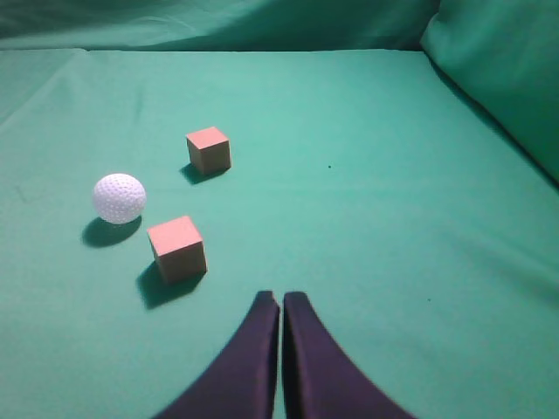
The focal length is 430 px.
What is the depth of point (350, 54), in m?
0.65
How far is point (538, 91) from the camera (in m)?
0.41
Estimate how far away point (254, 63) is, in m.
0.63
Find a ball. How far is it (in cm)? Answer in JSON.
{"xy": [119, 197], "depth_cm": 32.2}
